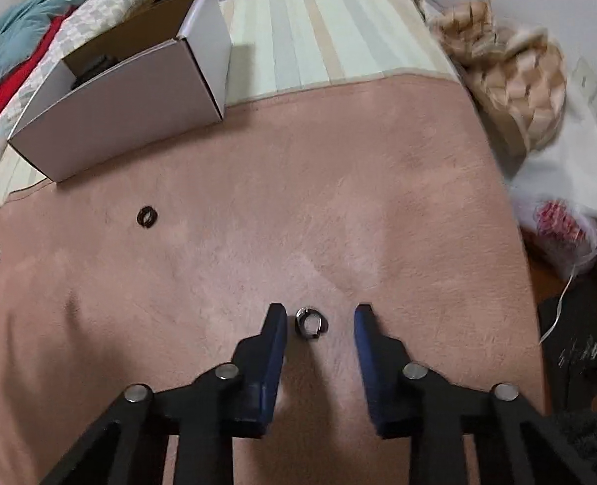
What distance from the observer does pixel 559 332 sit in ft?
1.402

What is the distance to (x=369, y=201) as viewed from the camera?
0.153m

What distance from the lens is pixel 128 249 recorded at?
0.168m

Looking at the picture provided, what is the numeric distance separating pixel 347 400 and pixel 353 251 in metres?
0.069

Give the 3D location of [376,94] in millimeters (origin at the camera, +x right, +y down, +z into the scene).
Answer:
(52, -100, 184)

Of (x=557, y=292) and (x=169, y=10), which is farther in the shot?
(x=557, y=292)

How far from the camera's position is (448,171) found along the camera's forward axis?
0.500ft

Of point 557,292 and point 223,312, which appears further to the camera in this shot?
point 557,292

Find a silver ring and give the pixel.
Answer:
[310,323]

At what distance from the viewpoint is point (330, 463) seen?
10.7cm

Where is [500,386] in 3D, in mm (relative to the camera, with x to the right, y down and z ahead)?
(53, 39, 61)

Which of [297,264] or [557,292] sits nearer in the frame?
[297,264]

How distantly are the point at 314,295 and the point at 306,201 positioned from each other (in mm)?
50

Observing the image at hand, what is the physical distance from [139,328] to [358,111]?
0.184 m

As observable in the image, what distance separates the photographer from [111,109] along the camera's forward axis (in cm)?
16.5

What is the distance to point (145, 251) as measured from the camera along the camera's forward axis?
16.5 cm

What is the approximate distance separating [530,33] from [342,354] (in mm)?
732

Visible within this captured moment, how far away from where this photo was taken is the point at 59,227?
0.191 m
